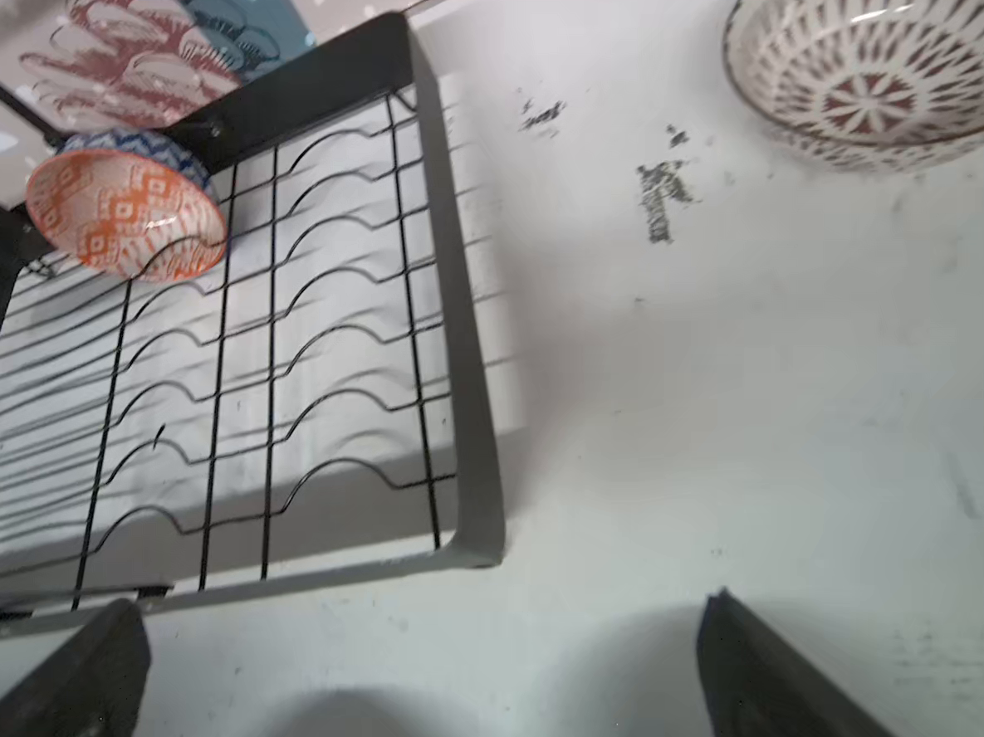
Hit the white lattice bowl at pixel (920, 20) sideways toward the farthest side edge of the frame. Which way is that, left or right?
left
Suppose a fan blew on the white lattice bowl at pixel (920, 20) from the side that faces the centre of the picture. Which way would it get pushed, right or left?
right
